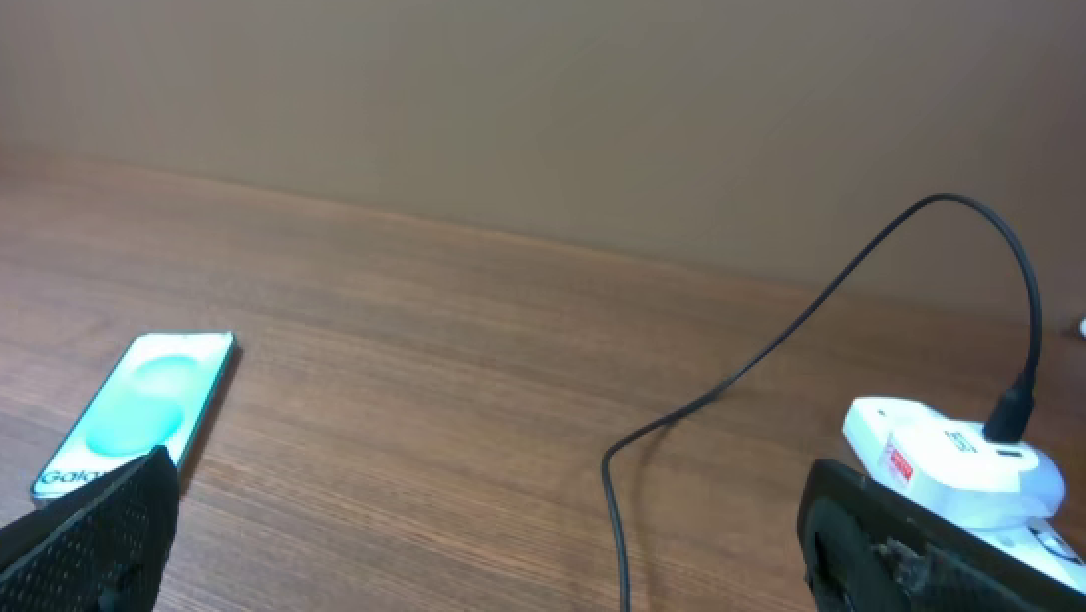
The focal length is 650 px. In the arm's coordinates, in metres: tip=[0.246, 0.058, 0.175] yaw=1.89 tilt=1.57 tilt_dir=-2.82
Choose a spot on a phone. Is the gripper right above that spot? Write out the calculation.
Phone: pixel (148, 405)
Going straight down, the gripper lands: below the image
Error right in the image ≈ -0.190 m
Error up in the image ≈ 0.228 m
Image right, in the arm's axes = (cos(yaw), sin(yaw)) = (cos(1.89), sin(1.89)) = (-0.314, 0.949)
Image up, in the arm's axes = (-sin(yaw), cos(yaw)) = (-0.949, -0.314)
Move = error right · image right + error up · image up = -0.190 · (-0.314, 0.949) + 0.228 · (-0.949, -0.314) = (-0.157, -0.252) m
New position = tip + move = (0.246, 0.058) + (-0.157, -0.252) = (0.089, -0.194) m
Length of the move = √((-0.157)² + (-0.252)²) = 0.297 m
Lined up (within 0.02 m)? 0.297 ≥ 0.02, so no
